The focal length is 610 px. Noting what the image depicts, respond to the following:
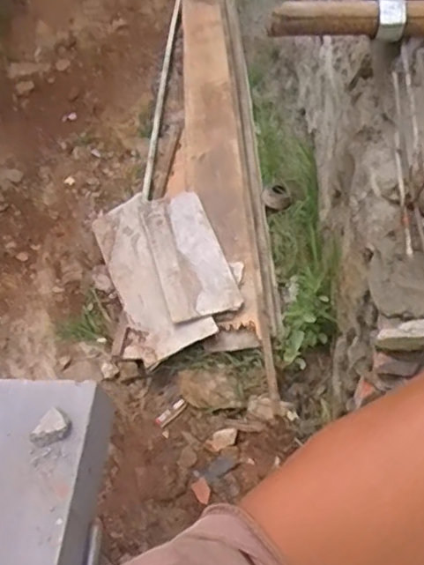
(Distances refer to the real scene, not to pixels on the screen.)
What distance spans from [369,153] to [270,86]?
1.24 meters

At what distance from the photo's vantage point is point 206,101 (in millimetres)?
2249

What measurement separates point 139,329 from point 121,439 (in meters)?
0.28

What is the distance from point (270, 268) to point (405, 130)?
0.68 metres

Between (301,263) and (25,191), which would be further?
(25,191)

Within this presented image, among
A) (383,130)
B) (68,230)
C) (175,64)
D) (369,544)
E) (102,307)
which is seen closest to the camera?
(369,544)

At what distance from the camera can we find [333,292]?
53.57 inches

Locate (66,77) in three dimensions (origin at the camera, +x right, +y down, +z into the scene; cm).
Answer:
(-62.5, -88.2, 258.3)

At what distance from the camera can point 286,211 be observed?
1.78m

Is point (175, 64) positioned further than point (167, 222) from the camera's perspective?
Yes

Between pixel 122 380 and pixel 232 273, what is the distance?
0.40 metres

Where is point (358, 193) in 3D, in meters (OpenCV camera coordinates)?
(0.264, -0.162, 1.134)

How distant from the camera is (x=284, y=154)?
199.1 cm

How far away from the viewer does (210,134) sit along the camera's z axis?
2108 millimetres

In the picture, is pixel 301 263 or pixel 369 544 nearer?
pixel 369 544

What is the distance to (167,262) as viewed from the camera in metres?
1.68

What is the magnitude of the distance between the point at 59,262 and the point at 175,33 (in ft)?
4.33

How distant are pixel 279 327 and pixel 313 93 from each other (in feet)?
2.35

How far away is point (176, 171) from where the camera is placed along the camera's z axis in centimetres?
201.1

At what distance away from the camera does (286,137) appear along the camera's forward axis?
6.643 feet

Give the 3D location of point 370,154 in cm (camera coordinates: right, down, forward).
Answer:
(27.9, -22.6, 110.5)

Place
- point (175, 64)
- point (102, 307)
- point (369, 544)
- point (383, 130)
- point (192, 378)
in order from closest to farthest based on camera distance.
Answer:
point (369, 544)
point (383, 130)
point (192, 378)
point (102, 307)
point (175, 64)

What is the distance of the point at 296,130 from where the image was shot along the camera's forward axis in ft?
6.55
